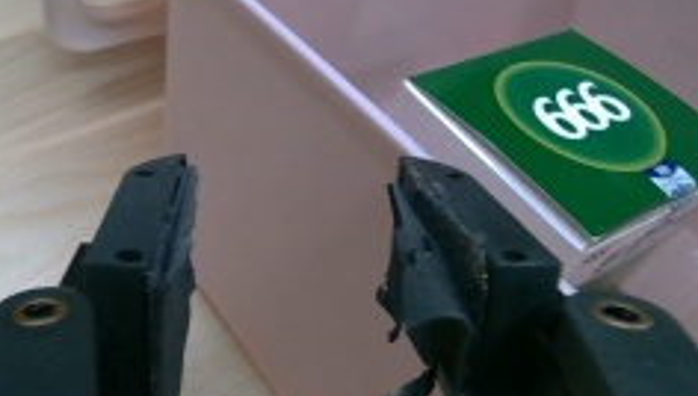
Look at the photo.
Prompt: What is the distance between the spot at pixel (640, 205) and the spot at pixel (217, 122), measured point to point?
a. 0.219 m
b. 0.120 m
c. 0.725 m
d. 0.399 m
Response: b

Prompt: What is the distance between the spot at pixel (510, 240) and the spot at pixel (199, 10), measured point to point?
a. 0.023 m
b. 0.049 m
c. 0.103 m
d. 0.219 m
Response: c

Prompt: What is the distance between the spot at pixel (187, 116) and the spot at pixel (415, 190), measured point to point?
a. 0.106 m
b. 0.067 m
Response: a

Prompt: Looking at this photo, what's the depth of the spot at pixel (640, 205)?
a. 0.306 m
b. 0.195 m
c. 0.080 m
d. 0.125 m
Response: b

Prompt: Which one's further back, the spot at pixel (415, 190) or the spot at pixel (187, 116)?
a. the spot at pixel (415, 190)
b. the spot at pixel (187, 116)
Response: b

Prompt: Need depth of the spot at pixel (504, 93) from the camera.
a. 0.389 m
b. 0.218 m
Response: b

